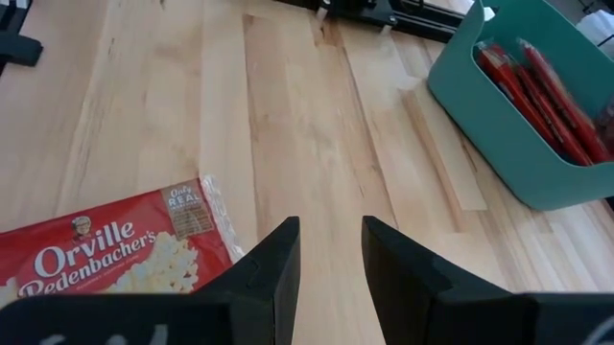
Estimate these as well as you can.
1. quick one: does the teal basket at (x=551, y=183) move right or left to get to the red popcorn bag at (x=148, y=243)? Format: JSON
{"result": "left"}
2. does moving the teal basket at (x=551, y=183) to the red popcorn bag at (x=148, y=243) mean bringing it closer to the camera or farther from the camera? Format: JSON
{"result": "closer"}
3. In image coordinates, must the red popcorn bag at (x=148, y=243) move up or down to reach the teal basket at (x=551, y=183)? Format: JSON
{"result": "up"}
